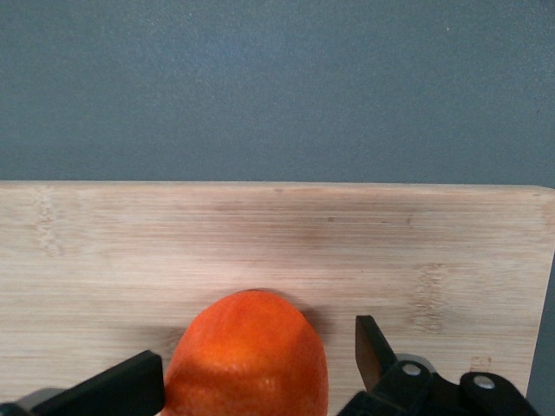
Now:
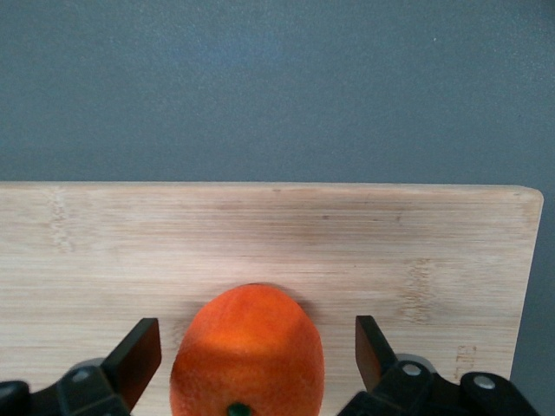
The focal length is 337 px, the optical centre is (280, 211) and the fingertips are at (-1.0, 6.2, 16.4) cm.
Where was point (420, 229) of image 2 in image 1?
[431, 232]
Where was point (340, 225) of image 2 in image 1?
[346, 228]
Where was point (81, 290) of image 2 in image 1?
[69, 297]
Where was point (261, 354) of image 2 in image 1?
[260, 367]
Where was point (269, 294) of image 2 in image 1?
[269, 300]
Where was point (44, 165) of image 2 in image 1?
[31, 163]
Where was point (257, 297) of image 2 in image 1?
[256, 304]
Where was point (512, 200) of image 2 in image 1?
[531, 201]
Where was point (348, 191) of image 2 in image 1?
[355, 191]
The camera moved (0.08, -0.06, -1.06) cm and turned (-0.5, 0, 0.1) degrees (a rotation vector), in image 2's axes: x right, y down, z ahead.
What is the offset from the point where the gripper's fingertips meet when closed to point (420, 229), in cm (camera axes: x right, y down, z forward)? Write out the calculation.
Same point in image 1: (431, 232)
Lens distortion: small
With the camera's turn undone = (431, 232) rotated by (0.5, 0, -0.1) degrees = (431, 229)
Shift in x = 431 − 420 = 11 px
Pixels from centre = 431 − 280 = 151 px
Depth = (focal length × move right − pixels from centre × move ahead) / shift = (337 × 0.08 − 151 × (-1.06)) / 11 = (26.96 − (-160.06)) / 11 = 187.02 / 11 = 17.0 cm
Right of the camera = (x − centre x) × depth / focal length = (420 − 280) × 17.0 / 337 = 7.1 cm
Down from the camera = (y − centre y) × depth / focal length = (229 − 211) × 17.0 / 337 = 0.9 cm
From the fingertips = (right, down, depth) − fingertips = (7.1, 0.9, 17.0) − (-1.0, 6.2, 16.4) = (8.1, -5.3, 0.6) cm
Between the fingers? no
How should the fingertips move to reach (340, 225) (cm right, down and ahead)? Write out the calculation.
Same point in image 1: (346, 228)
Lens distortion: small
With the camera's turn undone = (346, 228) rotated by (0.5, 0, -0.1) degrees = (346, 225)
Shift in x = 346 − 340 = 6 px, too small to triangulate
Depth ≈ 16.4 cm
Right of the camera = (x − centre x) × depth / focal length = (340 − 280) × 16.4 / 337 = 2.9 cm
Down from the camera = (y − centre y) × depth / focal length = (225 − 211) × 16.4 / 337 = 0.7 cm
From the fingertips = (right, down, depth) − fingertips = (2.9, 0.7, 16.4) − (-1.0, 6.2, 16.4) = (3.9, -5.5, 0.0) cm
Between the fingers? no
